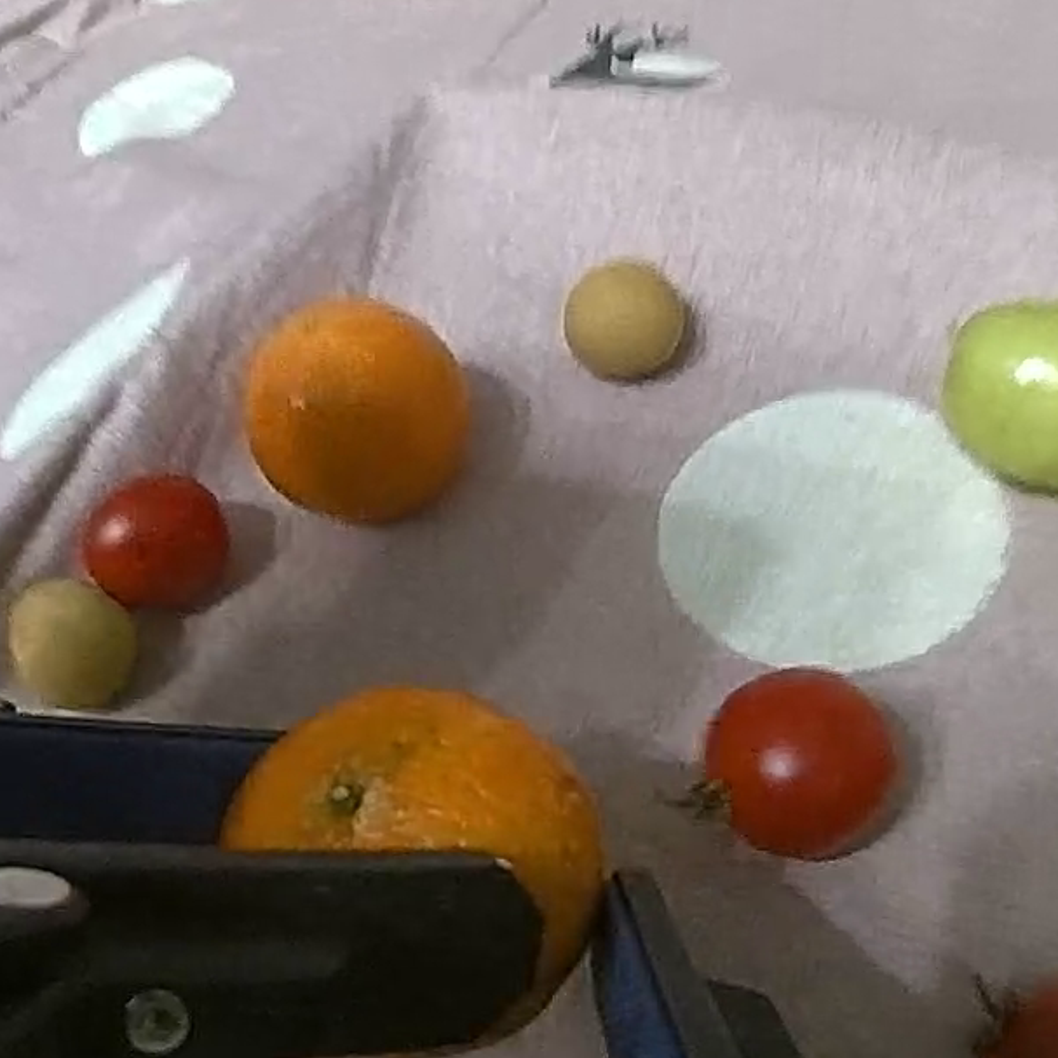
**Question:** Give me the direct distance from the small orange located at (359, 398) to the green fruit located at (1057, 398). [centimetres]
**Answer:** 13.1 centimetres

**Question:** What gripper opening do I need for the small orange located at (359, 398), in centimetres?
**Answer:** roughly 4.5 centimetres

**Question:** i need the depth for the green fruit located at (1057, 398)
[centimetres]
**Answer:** Maybe 16.3 centimetres.

